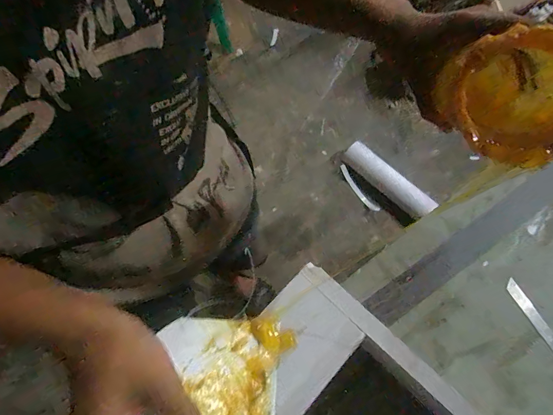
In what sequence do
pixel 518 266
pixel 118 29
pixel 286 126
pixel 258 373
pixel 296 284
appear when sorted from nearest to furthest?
pixel 118 29
pixel 258 373
pixel 296 284
pixel 518 266
pixel 286 126

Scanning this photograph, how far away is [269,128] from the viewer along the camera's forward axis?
1524 millimetres

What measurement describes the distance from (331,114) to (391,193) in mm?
457

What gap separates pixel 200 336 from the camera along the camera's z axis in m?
0.29

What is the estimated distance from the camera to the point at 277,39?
1642mm

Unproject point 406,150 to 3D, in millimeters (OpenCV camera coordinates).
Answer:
(604, -263, 1504)

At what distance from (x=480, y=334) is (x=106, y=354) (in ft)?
1.41

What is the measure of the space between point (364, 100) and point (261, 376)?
60.87 inches

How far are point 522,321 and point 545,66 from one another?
1.112ft

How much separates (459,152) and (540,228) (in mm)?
999

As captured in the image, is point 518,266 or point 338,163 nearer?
point 518,266

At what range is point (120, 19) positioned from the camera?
19.7cm

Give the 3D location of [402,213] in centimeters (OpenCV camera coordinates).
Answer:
(50.1, 2.4, 128.7)

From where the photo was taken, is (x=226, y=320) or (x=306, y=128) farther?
(x=306, y=128)

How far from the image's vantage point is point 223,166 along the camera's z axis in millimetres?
466

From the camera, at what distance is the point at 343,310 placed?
1.074 ft

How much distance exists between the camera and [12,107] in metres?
0.20

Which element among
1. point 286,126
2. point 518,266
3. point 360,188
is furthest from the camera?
point 286,126

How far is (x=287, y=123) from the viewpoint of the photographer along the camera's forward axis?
1522 millimetres

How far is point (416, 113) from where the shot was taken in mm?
1483

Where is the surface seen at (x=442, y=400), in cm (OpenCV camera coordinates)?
(15.0, 17.3, 29.1)

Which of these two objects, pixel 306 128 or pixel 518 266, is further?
pixel 306 128

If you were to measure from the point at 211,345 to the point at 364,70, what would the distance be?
1.60 m
